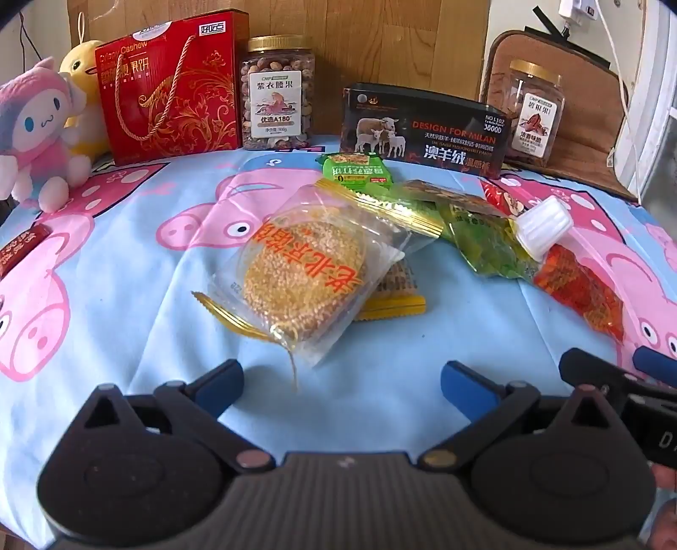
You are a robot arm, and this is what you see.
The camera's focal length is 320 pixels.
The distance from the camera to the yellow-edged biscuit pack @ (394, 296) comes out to 18.4cm.
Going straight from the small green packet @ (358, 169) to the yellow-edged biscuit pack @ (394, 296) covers 16.0cm.
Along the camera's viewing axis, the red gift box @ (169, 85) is 28.5cm out.
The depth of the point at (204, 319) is 18.2cm.
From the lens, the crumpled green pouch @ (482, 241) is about 21.1cm away.
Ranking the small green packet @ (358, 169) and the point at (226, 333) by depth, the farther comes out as the small green packet @ (358, 169).
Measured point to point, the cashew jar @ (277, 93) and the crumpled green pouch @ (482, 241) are 28.9cm apart.
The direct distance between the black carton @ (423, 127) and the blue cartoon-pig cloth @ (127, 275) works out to 33.2cm.
